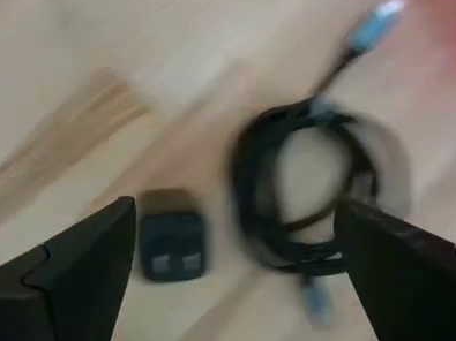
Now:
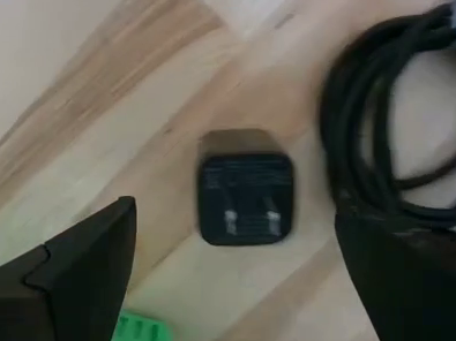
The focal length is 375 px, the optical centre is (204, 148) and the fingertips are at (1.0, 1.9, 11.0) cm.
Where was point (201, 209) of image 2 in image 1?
[143, 253]
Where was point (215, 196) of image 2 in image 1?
[153, 243]
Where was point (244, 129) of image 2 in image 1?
[171, 189]
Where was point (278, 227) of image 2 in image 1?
[200, 265]
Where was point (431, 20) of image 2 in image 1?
[301, 109]
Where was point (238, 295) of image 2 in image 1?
[174, 324]
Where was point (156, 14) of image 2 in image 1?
[99, 102]
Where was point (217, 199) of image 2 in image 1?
[155, 246]
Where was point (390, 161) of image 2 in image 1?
[277, 212]
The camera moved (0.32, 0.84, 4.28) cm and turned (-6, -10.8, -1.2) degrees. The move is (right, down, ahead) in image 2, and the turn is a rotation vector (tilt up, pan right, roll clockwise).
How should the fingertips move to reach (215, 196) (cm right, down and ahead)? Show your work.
Same point in image 1: (153, 243)
Lens distortion: small
Without the rotation = (153, 243) rotated by (6, 10.8, 1.2) degrees = (223, 201)
Parallax in x = 223 − 215 = 8 px, too small to triangulate
Depth by eye ≈ 11.8 cm
Right of the camera = (x − centre x) × depth / focal length = (215 − 204) × 11.8 / 375 = 0.3 cm
Down from the camera = (y − centre y) × depth / focal length = (196 − 148) × 11.8 / 375 = 1.5 cm
From the fingertips = (right, down, depth) − fingertips = (0.3, 1.5, 11.8) − (1.0, 1.9, 11.0) = (-0.7, -0.4, 0.8) cm
Would closing now pinch that exact spot? maybe
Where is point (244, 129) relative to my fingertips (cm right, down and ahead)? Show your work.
Same point in image 1: (171, 189)
Lens distortion: small
Without the rotation = (171, 189) rotated by (6, 10.8, 1.2) degrees = (242, 150)
Parallax in y = 150 − 129 = 21 px
Pixels from centre = 150 − 148 = 2 px
Depth = (focal length × move down − pixels from centre × move ahead) / parallax = (375 × 0.84 − 2 × 4.28) / 21 = (315 − 8.56) / 21 = 306.44 / 21 = 14.6 cm
Right of the camera = (x − centre x) × depth / focal length = (244 − 204) × 14.6 / 375 = 1.6 cm
Down from the camera = (y − centre y) × depth / focal length = (129 − 148) × 14.6 / 375 = -0.7 cm
From the fingertips = (right, down, depth) − fingertips = (1.6, -0.7, 14.6) − (1.0, 1.9, 11.0) = (0.6, -2.6, 3.6) cm
Would closing now pinch that exact spot? no
